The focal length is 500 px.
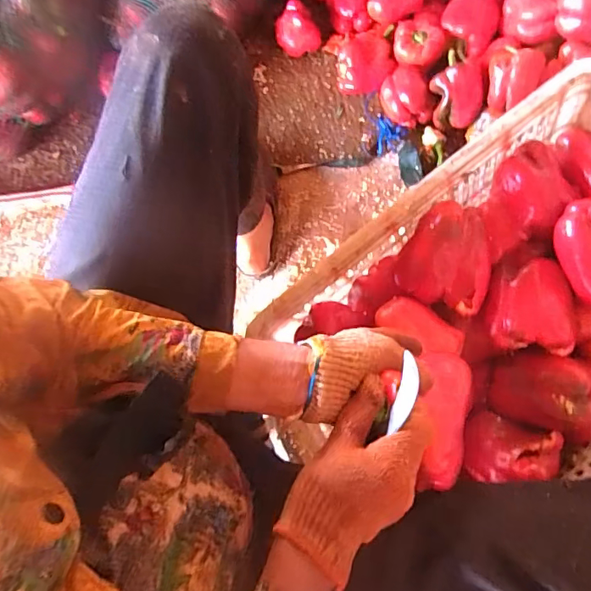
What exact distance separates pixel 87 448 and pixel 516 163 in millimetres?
511

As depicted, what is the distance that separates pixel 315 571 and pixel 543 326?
0.34 metres

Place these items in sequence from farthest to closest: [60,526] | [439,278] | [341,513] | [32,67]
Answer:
[32,67] → [439,278] → [341,513] → [60,526]

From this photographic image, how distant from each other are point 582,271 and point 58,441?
503 mm

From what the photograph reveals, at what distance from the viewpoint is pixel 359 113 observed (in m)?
0.93

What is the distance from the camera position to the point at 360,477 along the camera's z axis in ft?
1.18

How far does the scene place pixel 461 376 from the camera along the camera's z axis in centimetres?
46.3

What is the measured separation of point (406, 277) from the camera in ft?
1.85

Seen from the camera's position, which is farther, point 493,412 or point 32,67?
point 32,67

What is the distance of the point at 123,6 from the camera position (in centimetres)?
87.7

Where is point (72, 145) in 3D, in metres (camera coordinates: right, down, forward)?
(-0.397, -0.275, 0.981)

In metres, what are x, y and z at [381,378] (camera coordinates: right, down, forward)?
(0.070, 0.066, 0.391)

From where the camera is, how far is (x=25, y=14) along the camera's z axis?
828 mm

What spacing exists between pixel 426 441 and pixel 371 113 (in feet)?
2.32

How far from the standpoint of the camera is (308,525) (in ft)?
1.18

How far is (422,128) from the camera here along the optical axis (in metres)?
0.87

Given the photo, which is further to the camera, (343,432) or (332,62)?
(332,62)

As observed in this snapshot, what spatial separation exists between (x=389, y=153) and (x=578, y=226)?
445mm

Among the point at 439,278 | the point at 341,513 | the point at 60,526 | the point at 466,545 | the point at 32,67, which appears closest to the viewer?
the point at 60,526

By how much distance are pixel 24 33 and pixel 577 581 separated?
100.3 centimetres

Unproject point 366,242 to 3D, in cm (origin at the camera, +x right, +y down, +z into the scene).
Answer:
(8.1, -5.8, 54.2)

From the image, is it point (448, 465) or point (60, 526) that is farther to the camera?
point (448, 465)

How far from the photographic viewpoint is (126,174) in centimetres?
43.8
